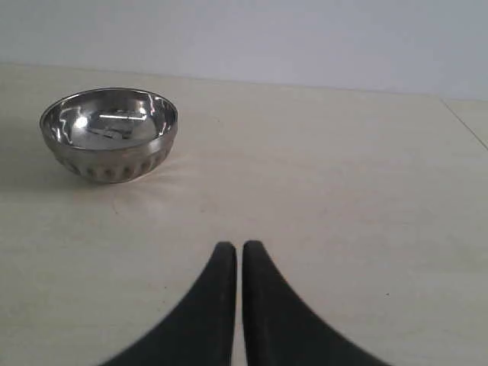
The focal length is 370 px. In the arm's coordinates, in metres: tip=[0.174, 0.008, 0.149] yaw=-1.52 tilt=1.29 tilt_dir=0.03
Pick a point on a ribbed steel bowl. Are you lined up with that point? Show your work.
Ribbed steel bowl: at (109, 133)
Where the gripper would land if lowered vertically: below the image
Offset right in the image ≈ -0.140 m
Offset up in the image ≈ 0.294 m
Image right, in the arm's axes = (cos(yaw), sin(yaw)) = (cos(-1.52), sin(-1.52)) = (0.051, -0.999)
Image up, in the arm's axes = (-sin(yaw), cos(yaw)) = (0.999, 0.051)
Move = offset right × image right + offset up × image up = -0.140 × (0.051, -0.999) + 0.294 × (0.999, 0.051) = (0.287, 0.155) m
New position = tip + move = (0.174, 0.008) + (0.287, 0.155) = (0.461, 0.163) m
Distance to move = √(0.287² + 0.155²) = 0.326 m
Lined up (within 0.02 m)? 0.326 ≥ 0.02, so no
